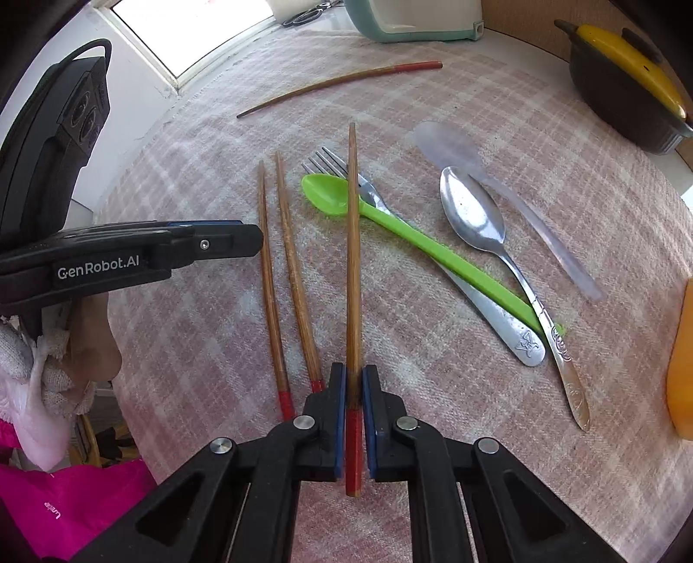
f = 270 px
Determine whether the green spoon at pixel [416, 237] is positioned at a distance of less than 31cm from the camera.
Yes
